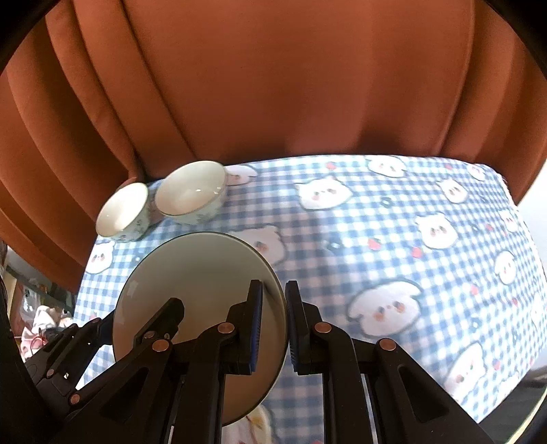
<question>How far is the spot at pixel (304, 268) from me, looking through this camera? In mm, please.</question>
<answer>about 293mm</answer>
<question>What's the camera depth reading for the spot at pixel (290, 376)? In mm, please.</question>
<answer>about 212mm</answer>
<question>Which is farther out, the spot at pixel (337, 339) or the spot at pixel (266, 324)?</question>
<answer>the spot at pixel (266, 324)</answer>
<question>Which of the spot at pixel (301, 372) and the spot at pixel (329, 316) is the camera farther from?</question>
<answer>the spot at pixel (329, 316)</answer>
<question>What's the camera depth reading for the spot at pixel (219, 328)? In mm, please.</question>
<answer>about 74mm</answer>
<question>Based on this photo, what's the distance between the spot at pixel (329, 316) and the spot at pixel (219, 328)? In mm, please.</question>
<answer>about 211mm</answer>
